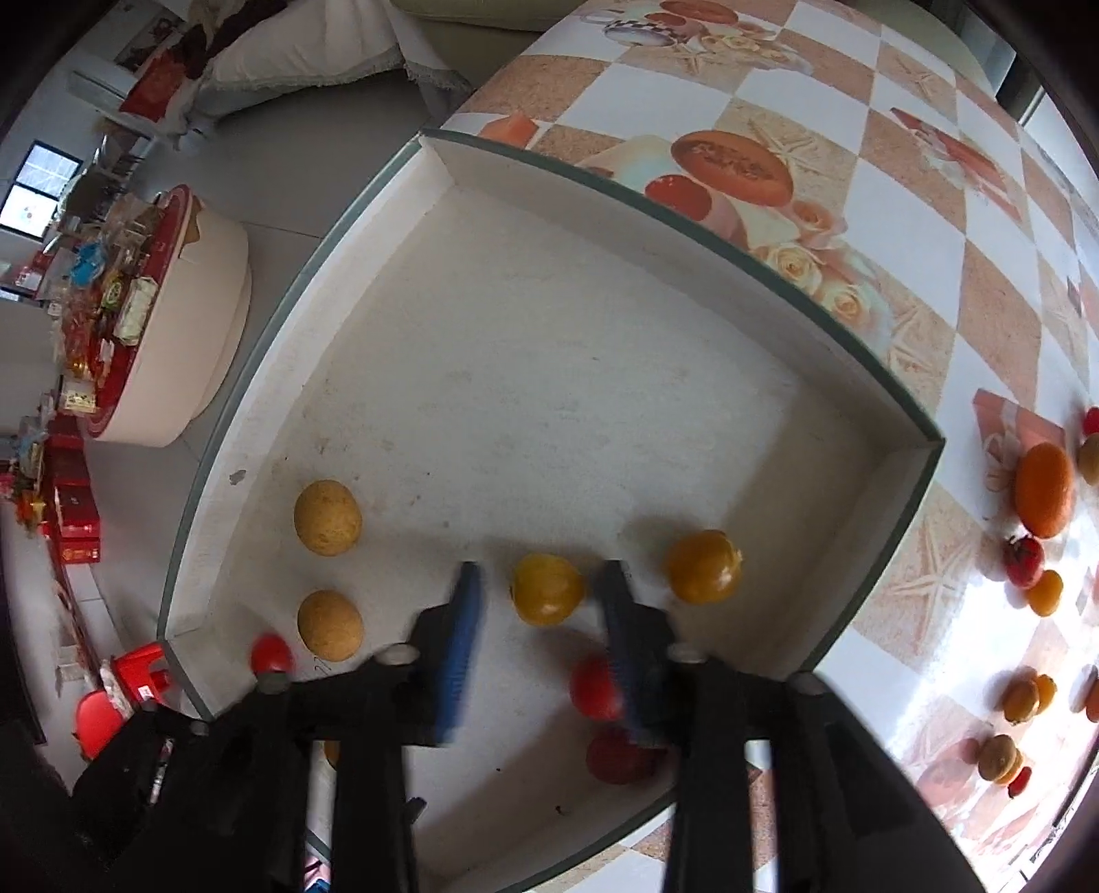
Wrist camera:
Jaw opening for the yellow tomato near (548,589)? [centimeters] It measures about 2.2 centimeters.
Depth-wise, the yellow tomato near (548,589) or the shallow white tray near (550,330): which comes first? The nearer one is the yellow tomato.
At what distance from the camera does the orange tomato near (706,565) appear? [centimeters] 10.7 centimeters, roughly.
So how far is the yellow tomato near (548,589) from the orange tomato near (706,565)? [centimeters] That's roughly 4.4 centimeters.
